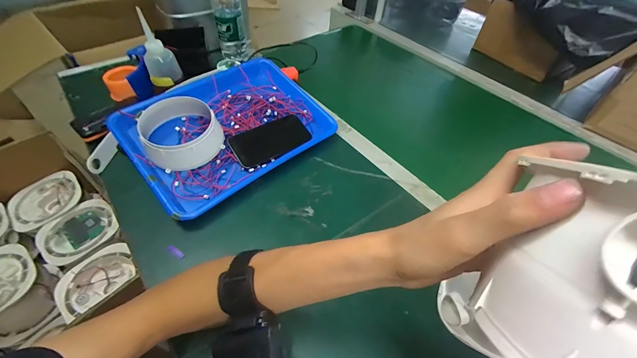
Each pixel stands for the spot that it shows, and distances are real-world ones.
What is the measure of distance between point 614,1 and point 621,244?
74.8 centimetres

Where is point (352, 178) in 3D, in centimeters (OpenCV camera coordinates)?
(6.0, 0.0, 50.0)

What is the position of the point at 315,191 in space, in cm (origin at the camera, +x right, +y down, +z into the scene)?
(-0.6, 2.0, 46.8)

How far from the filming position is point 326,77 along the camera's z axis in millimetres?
886

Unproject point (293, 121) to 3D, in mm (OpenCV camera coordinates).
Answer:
(-48, -113, 556)

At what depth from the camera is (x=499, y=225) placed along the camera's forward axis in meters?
0.14

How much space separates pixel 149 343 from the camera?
0.26 m

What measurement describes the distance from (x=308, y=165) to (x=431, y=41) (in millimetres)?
787

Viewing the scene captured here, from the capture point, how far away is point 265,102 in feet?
1.84

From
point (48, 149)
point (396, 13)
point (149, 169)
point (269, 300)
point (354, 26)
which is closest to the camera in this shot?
point (269, 300)

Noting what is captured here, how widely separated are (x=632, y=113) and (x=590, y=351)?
0.69 m

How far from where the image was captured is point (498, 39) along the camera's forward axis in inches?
30.25

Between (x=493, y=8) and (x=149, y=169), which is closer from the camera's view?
(x=149, y=169)

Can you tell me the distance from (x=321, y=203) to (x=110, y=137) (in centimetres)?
38.1

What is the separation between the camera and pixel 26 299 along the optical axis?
508 mm

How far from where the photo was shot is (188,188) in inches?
17.75

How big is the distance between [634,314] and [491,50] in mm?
882

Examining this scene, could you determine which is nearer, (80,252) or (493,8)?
(80,252)

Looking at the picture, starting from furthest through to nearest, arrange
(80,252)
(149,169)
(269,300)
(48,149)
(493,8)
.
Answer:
1. (493,8)
2. (48,149)
3. (80,252)
4. (149,169)
5. (269,300)

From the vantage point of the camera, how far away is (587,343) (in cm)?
11.5

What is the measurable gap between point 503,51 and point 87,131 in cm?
99.3

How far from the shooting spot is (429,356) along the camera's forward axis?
12.90 inches

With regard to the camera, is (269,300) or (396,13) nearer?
(269,300)
